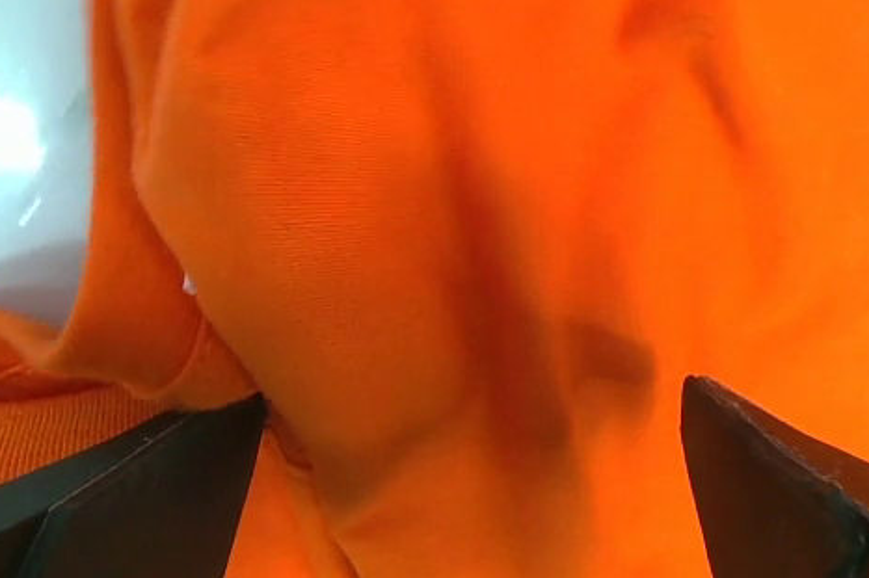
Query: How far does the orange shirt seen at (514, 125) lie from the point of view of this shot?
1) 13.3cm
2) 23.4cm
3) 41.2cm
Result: 1
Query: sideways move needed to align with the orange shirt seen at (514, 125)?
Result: 1.0cm to the right.
